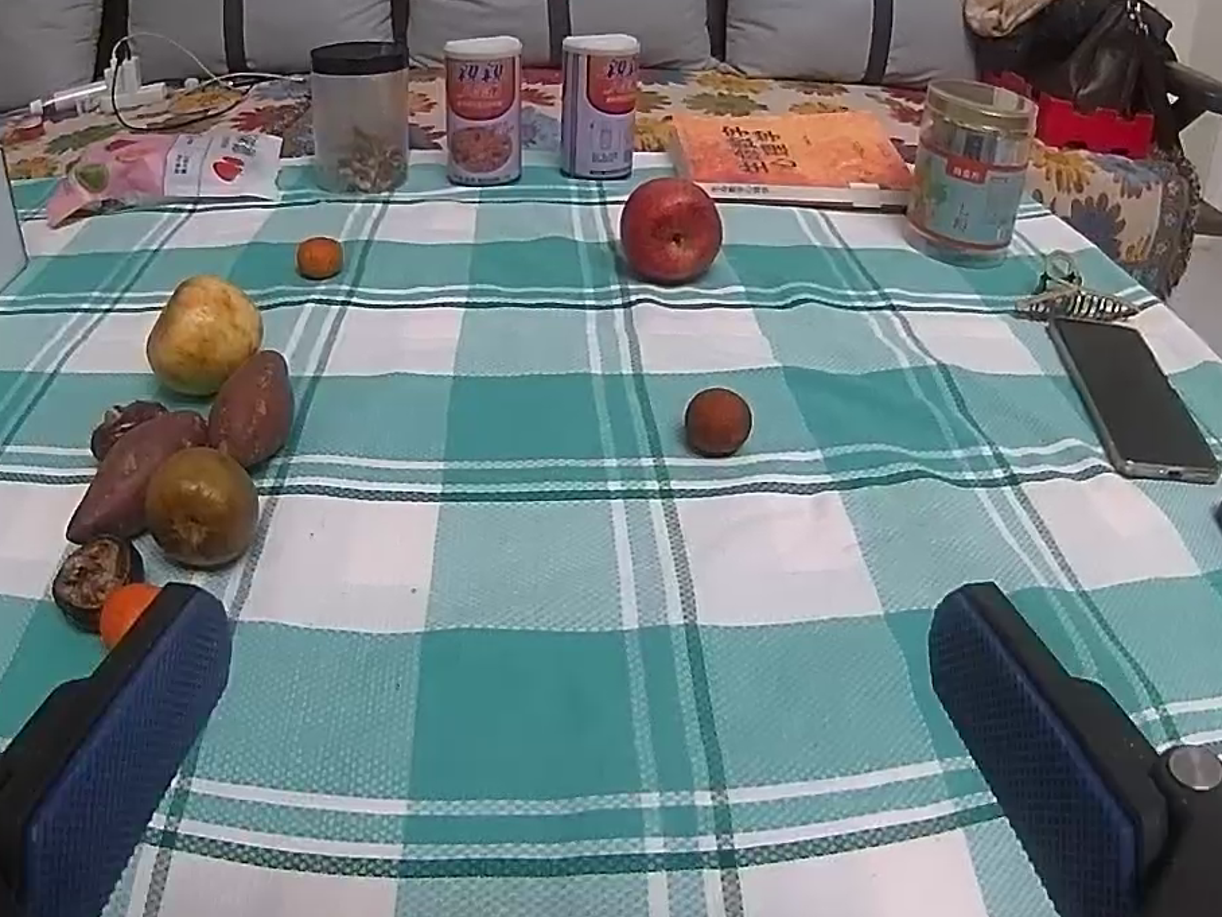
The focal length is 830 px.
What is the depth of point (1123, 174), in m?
1.117
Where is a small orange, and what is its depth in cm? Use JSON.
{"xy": [319, 259], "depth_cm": 53.4}
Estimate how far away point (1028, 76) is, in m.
1.294
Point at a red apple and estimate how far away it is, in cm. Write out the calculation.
Location: (670, 222)
Edges: (671, 178), (671, 283)
Apparent span = 283 - 178 = 105 px
Physical span: about 6.8 cm
Distance from the camera = focal length * physical span / apparent span = 830 * 6.8 / 105 = 53.8 cm
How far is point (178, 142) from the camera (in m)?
0.677
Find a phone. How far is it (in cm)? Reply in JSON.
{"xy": [1149, 435], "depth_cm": 38.9}
